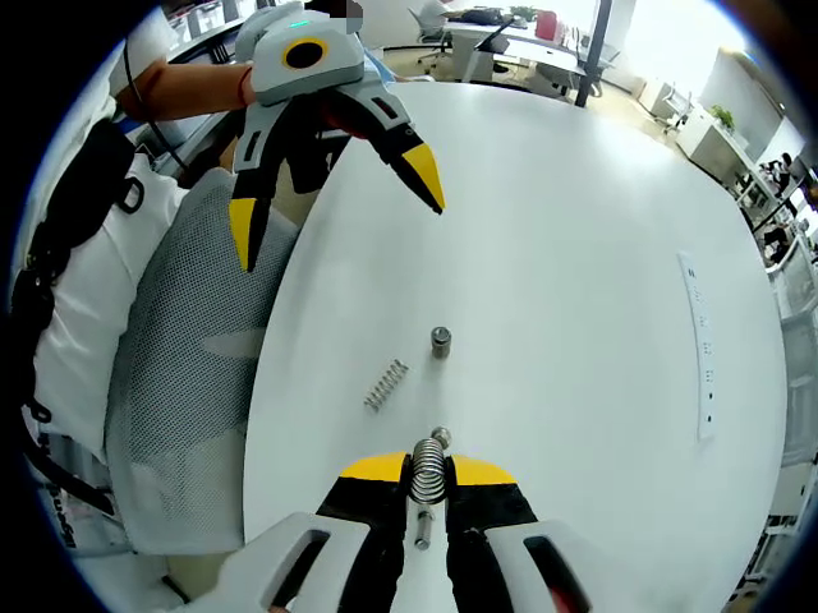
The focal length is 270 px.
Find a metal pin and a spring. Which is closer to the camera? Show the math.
Metal pin: pixel (441, 337), depth ~ 20.0 cm
Spring: pixel (376, 396), depth ~ 24.4 cm
Comparison: 20.0 < 24.4
Closer to the camera: metal pin
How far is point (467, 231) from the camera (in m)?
0.296
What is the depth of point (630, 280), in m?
0.267
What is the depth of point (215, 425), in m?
0.230
